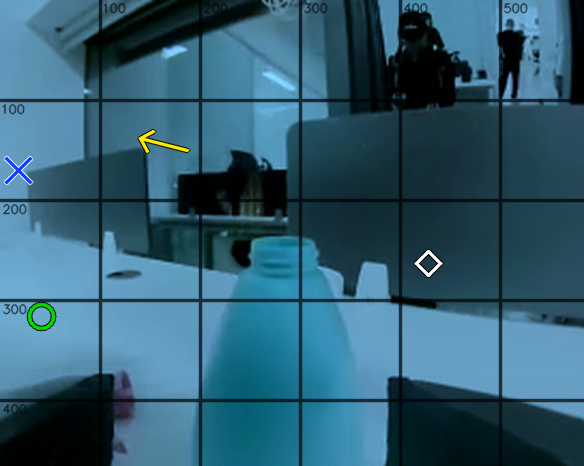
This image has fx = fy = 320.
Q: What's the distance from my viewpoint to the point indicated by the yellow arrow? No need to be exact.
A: Somewhere near 145 cm.
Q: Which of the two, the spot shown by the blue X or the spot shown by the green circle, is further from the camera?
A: It would be the spot shown by the blue X.
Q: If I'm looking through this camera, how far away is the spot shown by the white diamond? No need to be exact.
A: The depth is 40 cm.
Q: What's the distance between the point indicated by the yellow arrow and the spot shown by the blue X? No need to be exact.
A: It comes to 61 cm.
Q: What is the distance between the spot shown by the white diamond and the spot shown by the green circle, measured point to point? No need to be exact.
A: Close to 50 cm.
